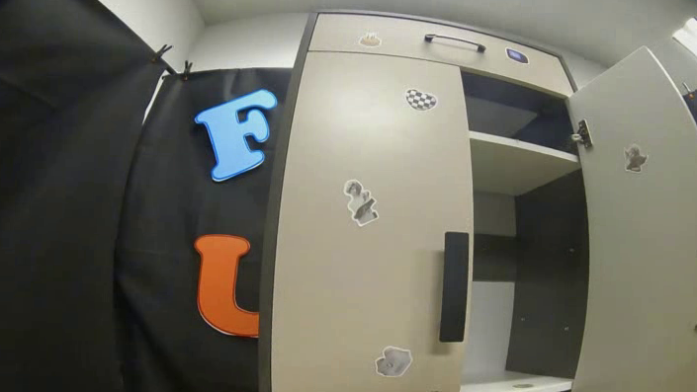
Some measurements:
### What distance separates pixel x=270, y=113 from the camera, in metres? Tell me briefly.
Pixel x=270, y=113 lies at roughly 0.945 m from the camera.

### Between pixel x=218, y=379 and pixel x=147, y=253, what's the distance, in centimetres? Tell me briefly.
Pixel x=147, y=253 lies at a distance from pixel x=218, y=379 of about 46.2 cm.

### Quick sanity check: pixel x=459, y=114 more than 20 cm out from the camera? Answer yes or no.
Yes.

